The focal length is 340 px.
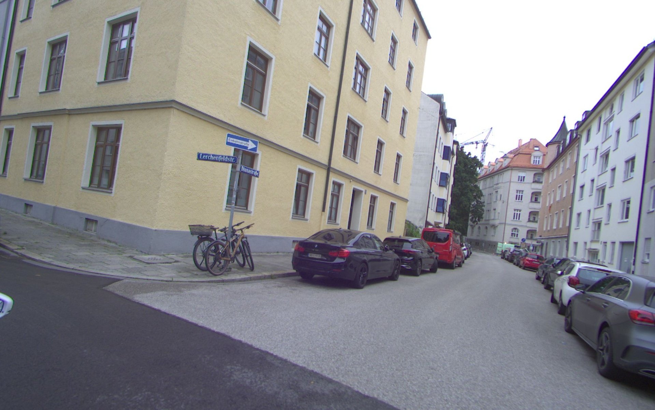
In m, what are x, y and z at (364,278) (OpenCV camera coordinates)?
(0.92, 1.60, 8.65)

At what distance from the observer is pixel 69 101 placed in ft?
38.9

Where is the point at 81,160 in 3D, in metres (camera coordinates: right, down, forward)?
(-8.10, -1.69, 11.03)

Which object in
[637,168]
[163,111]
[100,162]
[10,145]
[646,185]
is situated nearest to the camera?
[163,111]

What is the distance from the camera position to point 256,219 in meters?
12.0

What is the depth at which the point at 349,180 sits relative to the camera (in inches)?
694

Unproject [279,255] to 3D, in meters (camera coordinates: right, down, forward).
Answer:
(-1.86, 1.49, 12.73)

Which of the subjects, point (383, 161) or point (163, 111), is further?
point (383, 161)

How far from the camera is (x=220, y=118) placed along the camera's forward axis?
1022 cm

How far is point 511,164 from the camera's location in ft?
236

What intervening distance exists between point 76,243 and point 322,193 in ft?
30.6

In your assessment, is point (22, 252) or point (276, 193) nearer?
point (22, 252)

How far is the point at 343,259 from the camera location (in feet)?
26.1

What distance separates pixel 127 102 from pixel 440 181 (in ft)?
127

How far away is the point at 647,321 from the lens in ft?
13.9

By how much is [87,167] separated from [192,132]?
171 inches

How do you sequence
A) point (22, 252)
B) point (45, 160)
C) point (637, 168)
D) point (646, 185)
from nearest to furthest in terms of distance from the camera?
point (22, 252)
point (45, 160)
point (646, 185)
point (637, 168)

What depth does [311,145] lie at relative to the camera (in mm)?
14359

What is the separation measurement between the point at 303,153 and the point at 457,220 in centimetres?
7196

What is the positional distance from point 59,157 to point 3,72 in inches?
301

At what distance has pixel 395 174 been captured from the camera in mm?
23972

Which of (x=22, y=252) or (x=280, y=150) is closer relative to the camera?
(x=22, y=252)

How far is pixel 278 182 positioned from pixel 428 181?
26385mm
